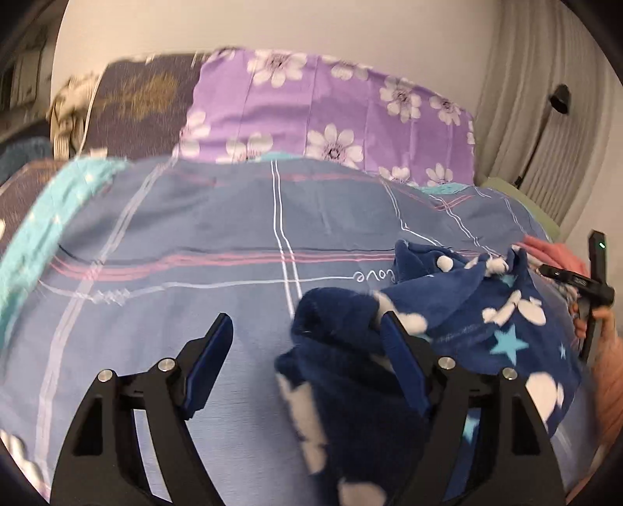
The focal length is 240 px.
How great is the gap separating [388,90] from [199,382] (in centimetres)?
122.2

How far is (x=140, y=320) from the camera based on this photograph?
0.206 m

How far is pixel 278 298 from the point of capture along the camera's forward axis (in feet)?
0.830

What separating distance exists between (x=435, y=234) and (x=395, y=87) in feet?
2.616

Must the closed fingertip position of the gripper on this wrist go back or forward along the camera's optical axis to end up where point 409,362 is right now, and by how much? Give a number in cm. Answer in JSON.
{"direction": "back", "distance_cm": 5.3}

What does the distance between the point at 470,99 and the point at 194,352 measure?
5.998ft

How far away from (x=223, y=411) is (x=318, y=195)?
482 mm

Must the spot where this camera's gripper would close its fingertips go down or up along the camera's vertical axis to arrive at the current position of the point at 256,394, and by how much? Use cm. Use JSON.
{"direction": "down", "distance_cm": 8.0}

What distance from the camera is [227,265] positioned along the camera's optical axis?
288 mm

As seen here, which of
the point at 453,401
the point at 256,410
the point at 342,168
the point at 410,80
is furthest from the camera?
the point at 410,80

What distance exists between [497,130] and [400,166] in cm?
93.3

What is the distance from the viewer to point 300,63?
0.782 metres

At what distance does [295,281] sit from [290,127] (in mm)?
759

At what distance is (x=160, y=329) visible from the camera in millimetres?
199

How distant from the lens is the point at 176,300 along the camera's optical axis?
0.757ft

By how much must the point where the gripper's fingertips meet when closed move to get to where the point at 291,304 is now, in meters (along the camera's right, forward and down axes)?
(-0.018, 0.118, 0.019)

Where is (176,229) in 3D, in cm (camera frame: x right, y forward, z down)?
(-22.3, 35.8, -4.1)

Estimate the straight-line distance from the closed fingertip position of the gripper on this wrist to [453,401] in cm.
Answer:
9.1

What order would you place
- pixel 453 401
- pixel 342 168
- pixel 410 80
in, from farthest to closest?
pixel 410 80, pixel 342 168, pixel 453 401

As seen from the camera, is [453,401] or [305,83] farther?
[305,83]

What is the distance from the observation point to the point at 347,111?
34.21 inches

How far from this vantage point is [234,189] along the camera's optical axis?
1.669 ft

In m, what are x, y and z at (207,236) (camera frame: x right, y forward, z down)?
(-0.158, 0.348, -0.026)

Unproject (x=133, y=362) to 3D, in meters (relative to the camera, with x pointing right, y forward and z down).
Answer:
(-0.169, 0.167, 0.105)

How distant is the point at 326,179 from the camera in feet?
1.960

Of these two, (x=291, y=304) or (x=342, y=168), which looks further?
(x=342, y=168)

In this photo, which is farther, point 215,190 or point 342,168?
point 342,168
